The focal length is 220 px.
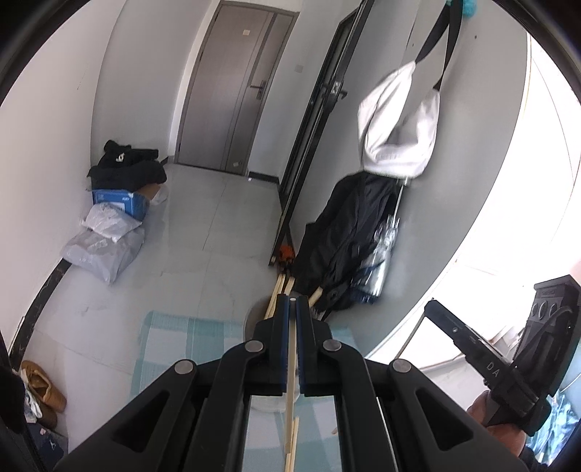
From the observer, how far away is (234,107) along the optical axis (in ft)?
6.33

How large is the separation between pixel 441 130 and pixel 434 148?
5.0 cm

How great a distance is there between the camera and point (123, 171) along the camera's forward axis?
0.84 meters

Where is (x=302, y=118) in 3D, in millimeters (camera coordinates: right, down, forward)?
(135, -1348, 2056)

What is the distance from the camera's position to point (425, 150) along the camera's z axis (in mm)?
381

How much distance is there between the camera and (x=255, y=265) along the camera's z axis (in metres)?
1.24

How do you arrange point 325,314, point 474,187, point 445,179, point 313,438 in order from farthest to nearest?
1. point 325,314
2. point 445,179
3. point 474,187
4. point 313,438

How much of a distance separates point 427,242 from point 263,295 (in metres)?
0.82

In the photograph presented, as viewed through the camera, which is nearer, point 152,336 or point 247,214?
point 152,336

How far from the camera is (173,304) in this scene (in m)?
0.85

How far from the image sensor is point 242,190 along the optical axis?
6.743 ft

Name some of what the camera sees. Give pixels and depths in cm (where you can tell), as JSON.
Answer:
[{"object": "white bag", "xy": [399, 123]}, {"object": "grey door", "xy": [232, 91], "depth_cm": 181.7}, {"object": "white round holder", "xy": [252, 321]}, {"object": "blue box", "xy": [122, 202], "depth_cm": 95.2}, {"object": "black coat", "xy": [345, 240], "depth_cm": 51.8}, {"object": "pale wooden chopstick", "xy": [291, 392]}]

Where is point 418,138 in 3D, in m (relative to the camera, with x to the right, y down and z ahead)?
(0.271, -0.229, 0.374)

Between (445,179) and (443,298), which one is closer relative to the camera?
(445,179)

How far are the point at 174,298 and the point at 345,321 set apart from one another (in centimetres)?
71.6

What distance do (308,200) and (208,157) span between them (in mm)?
1583

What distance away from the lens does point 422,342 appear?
0.56 meters

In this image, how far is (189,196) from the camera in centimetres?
164.3
